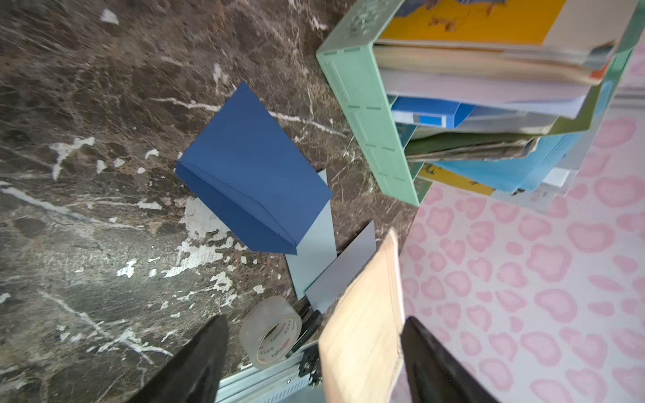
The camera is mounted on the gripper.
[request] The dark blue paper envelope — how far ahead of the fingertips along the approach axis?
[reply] about 21.6 cm
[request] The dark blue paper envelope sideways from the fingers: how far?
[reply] 8.2 cm left
